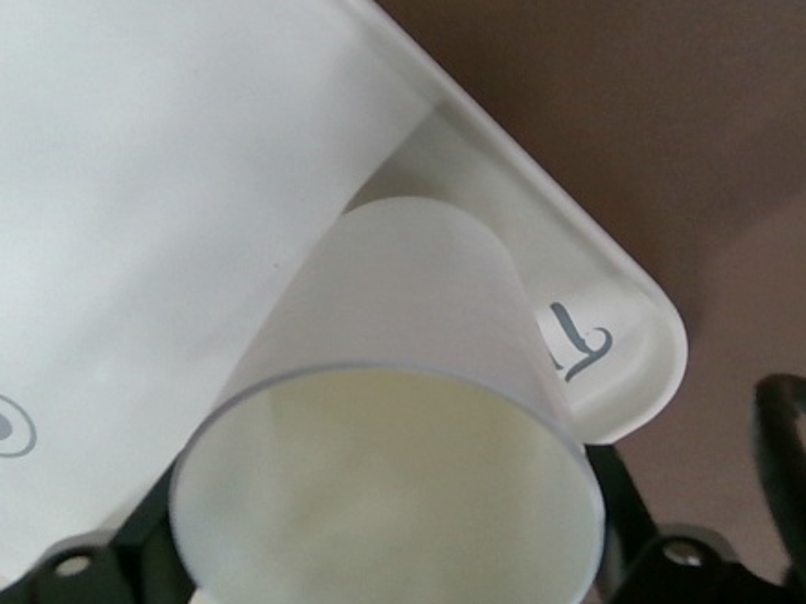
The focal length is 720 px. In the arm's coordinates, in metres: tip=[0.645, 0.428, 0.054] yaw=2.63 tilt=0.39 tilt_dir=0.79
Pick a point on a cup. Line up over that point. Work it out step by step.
Cup: pixel (387, 487)
Going straight down, the gripper lands at: (399, 464)
Error right in the picture ~ -0.001 m
Error up in the picture ~ 0.006 m (measured parallel to the ground, though from here the point appears below the landing spot)
Picture right, in the arm's axes = (cos(yaw), sin(yaw)) = (cos(2.63), sin(2.63)) = (-0.872, 0.490)
Picture up, in the arm's axes = (-sin(yaw), cos(yaw)) = (-0.490, -0.872)
Move = error right * picture right + error up * picture up = -0.001 * (-0.872, 0.490) + 0.006 * (-0.490, -0.872) = (-0.002, -0.006) m
New position = tip + move = (0.645, 0.428) + (-0.002, -0.006) = (0.643, 0.422) m
Distance to move = sqrt((-0.002)**2 + (-0.006)**2) = 0.006 m
Lined up before moving (within 0.02 m)? 0.006 < 0.02, so yes
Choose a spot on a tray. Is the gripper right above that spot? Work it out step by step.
Tray: pixel (129, 92)
Going straight down, the gripper lands at: (399, 464)
Error right in the picture ~ -0.072 m
Error up in the picture ~ 0.072 m
Picture right, in the arm's axes = (cos(yaw), sin(yaw)) = (cos(2.63), sin(2.63)) = (-0.872, 0.490)
Picture up, in the arm's axes = (-sin(yaw), cos(yaw)) = (-0.490, -0.872)
Move = error right * picture right + error up * picture up = -0.072 * (-0.872, 0.490) + 0.072 * (-0.490, -0.872) = (0.028, -0.098) m
New position = tip + move = (0.645, 0.428) + (0.028, -0.098) = (0.673, 0.330) m
Distance to move = sqrt(0.028**2 + (-0.098)**2) = 0.102 m
Lined up (within 0.02 m)? 0.102 >= 0.02, so no
